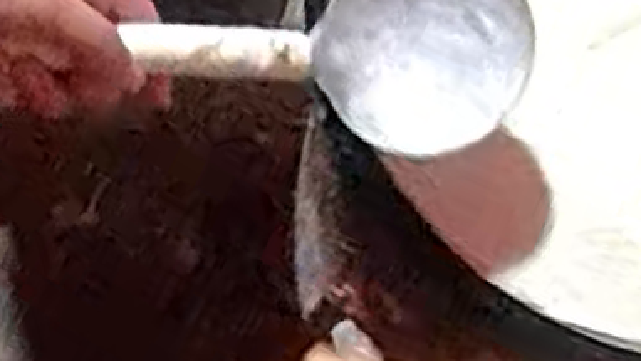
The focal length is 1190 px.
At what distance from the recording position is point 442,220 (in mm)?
605

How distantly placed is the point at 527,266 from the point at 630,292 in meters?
0.052

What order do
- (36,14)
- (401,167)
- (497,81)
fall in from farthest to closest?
(401,167)
(497,81)
(36,14)

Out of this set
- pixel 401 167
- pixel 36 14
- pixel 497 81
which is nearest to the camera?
pixel 36 14

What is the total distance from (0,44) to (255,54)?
11.9cm

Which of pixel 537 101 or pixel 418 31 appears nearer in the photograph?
pixel 418 31

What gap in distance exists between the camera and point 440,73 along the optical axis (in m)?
0.554

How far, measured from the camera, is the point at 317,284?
3.239 ft

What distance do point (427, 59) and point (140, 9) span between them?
13.9 centimetres

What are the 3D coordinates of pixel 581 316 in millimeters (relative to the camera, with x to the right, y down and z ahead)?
(128, 67, 601)

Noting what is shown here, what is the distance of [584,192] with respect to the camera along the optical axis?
616mm

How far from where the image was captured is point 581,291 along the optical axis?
1.979 feet

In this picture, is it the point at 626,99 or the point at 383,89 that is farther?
the point at 626,99

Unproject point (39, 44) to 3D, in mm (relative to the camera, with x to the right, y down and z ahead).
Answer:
(-109, -53, 452)

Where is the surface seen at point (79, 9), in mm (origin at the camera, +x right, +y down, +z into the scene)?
(-93, -66, 451)

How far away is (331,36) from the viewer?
565 millimetres

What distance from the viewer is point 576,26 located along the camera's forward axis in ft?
2.052

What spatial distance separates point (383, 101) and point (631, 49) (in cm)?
15.5

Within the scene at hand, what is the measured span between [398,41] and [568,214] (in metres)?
0.129

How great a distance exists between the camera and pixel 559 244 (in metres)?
0.608

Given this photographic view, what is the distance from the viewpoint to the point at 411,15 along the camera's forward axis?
0.560 meters

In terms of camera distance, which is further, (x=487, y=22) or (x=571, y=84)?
(x=571, y=84)

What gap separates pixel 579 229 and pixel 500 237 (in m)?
0.041
